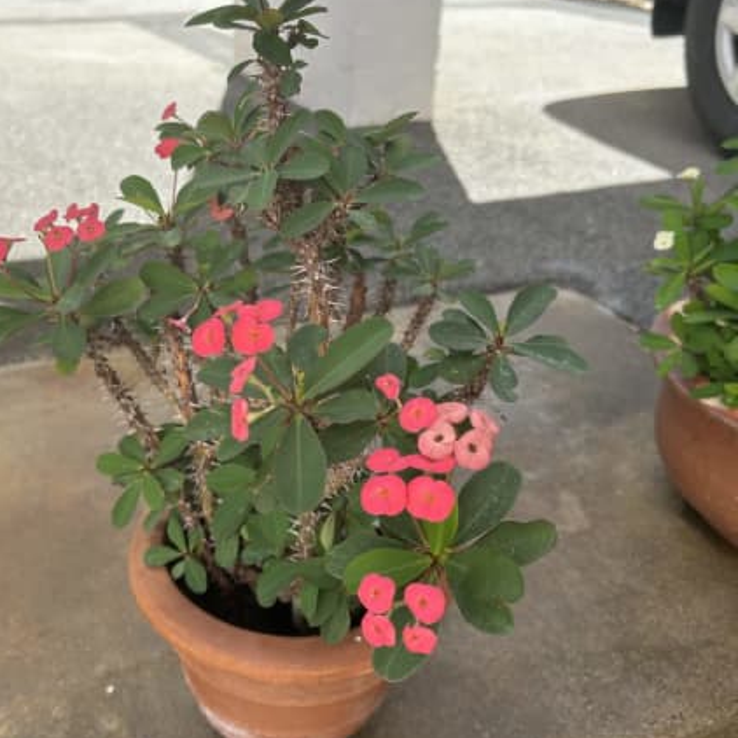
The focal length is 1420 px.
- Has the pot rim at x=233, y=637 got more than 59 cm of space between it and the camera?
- Yes
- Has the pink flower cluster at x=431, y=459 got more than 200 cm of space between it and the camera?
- No
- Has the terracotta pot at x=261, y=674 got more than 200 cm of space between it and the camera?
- No
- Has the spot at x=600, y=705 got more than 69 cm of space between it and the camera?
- Yes
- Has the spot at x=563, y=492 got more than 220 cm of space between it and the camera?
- No
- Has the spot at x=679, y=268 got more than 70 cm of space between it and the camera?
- Yes
